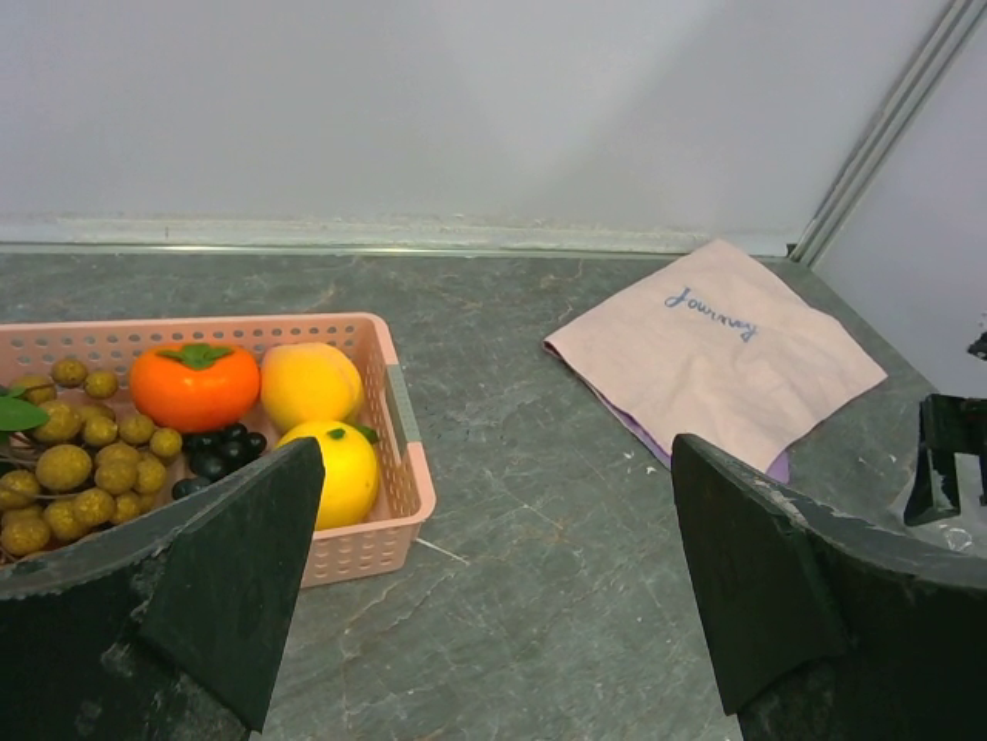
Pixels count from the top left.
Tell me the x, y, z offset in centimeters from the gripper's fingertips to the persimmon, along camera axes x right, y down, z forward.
(-21.5, -0.7, 27.5)

